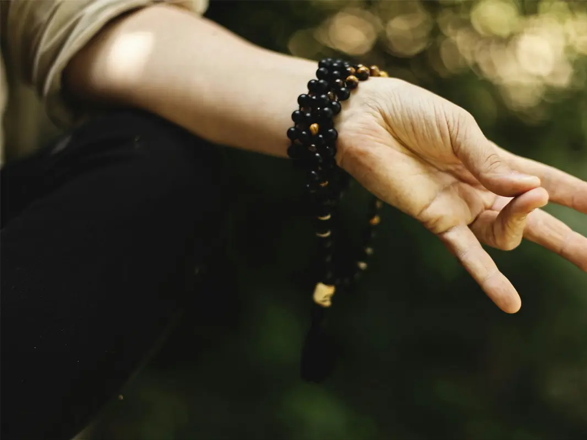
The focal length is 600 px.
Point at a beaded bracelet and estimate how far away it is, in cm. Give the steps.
Location: (326, 195)
Endpoints: (324, 378), (329, 58)
Size in pixels = √((329 - 324)² + (378 - 58)²) = 320 px
Physical size ≈ 19.0 cm
Depth = focal length · physical size / size in pixels = 600 · 19.0 / 320 = 35.6 cm
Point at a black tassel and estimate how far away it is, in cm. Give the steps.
Location: (318, 348)
Endpoints: (316, 383), (320, 305)
Size in pixels = √((320 - 316)² + (383 - 305)²) = 78 px
Physical size ≈ 5.1 cm
Depth = focal length · physical size / size in pixels = 600 · 5.1 / 78 = 39.2 cm
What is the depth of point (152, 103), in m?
0.372
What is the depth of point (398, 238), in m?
0.488
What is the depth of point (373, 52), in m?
0.488
